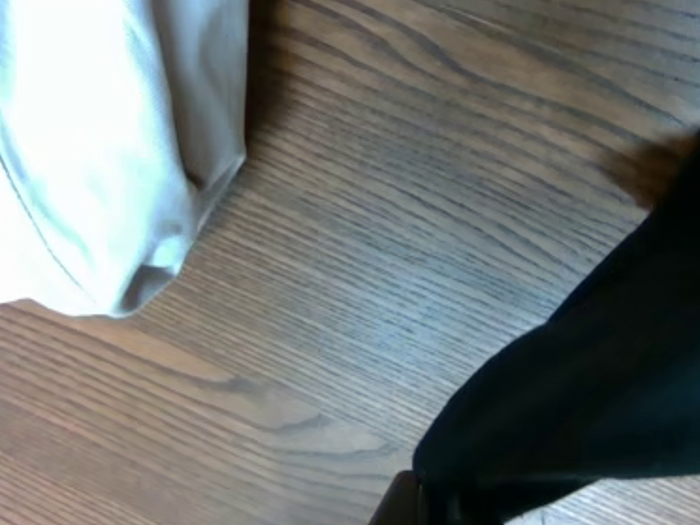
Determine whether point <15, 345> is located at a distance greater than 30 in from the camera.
No.

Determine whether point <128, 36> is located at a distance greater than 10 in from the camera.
No.

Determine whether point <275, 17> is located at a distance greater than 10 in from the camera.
No.

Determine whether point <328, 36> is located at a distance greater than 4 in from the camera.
Yes.

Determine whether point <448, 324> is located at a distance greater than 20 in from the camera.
No.

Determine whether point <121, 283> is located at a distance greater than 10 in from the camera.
No.

